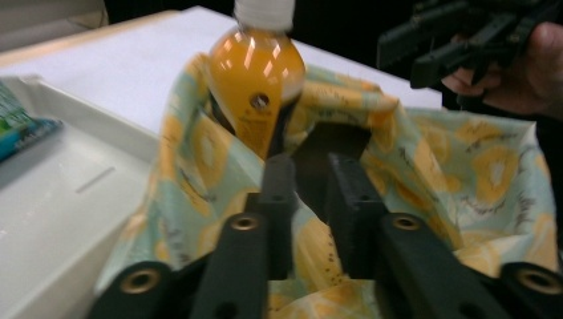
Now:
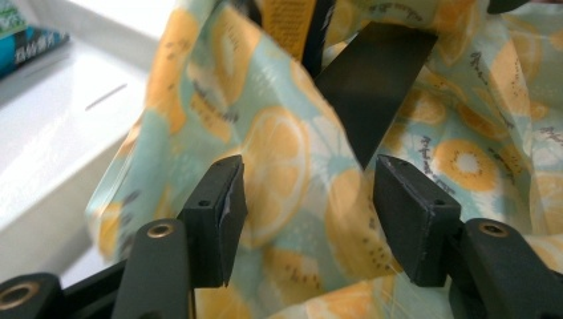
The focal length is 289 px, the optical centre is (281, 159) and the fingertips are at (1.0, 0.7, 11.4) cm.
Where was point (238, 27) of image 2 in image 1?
[214, 131]
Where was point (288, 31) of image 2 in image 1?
[255, 141]
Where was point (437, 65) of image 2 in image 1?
[375, 151]
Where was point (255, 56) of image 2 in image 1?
[231, 152]
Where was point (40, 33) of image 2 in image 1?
[39, 124]
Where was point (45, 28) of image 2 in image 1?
[44, 119]
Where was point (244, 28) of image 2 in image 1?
[220, 133]
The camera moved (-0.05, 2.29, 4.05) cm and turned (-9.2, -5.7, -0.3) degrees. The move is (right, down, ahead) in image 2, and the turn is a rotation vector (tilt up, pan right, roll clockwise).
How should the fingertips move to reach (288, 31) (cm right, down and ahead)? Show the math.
In image 1: (255, 141)
Lens distortion: small
Corrected for the turn = (255, 141) rotated by (9.2, 5.7, 0.3) degrees = (284, 94)
Disparity in y = 94 - 31 = 63 px
Pixels from centre = 94 - 159 = -65 px
Depth = (focal length · move down - pixels from centre · move ahead) / disparity = (289 · 2.29 - (-65) · 4.05) / 63 = (661.81 - (-263.25)) / 63 = 925.06 / 63 = 14.7 cm
Right of the camera = (x - centre x) · depth / focal length = (288 - 281) · 14.7 / 289 = 0.4 cm
Down from the camera = (y - centre y) · depth / focal length = (31 - 159) · 14.7 / 289 = -6.5 cm
Offset = (right, down, depth) - fingertips = (0.4, -6.5, 14.7) - (1.0, 0.7, 11.4) = (-0.6, -7.2, 3.3) cm
Would closing now pinch that exact spot? no
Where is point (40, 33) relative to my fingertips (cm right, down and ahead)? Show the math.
In image 1: (39, 124)
Lens distortion: small
Corrected for the turn = (39, 124) rotated by (9.2, 5.7, 0.3) degrees = (78, 79)
Disparity in y = 79 - 33 = 46 px
Pixels from centre = 79 - 159 = -80 px
Depth = (focal length · move down - pixels from centre · move ahead) / disparity = (289 · 2.29 - (-80) · 4.05) / 46 = (661.81 - (-324)) / 46 = 985.81 / 46 = 21.4 cm
Right of the camera ≈ -18.1 cm
Down from the camera ≈ -9.4 cm
Offset = (right, down, depth) - fingertips = (-18.1, -9.4, 21.4) - (1.0, 0.7, 11.4) = (-19.1, -10.1, 10.0) cm
Would closing now pinch that exact spot? no
